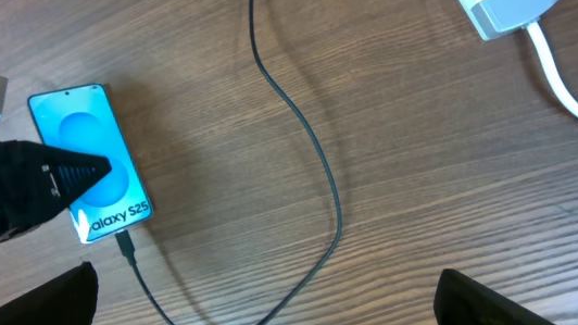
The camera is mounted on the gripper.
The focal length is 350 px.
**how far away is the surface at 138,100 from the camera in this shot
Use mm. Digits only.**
345

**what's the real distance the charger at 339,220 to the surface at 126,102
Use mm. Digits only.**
240

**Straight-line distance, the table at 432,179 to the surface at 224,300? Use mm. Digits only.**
227

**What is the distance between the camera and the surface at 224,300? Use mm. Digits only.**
348

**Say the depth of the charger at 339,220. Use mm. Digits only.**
328

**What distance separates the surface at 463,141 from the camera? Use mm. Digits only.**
310

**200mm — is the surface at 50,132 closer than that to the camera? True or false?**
false

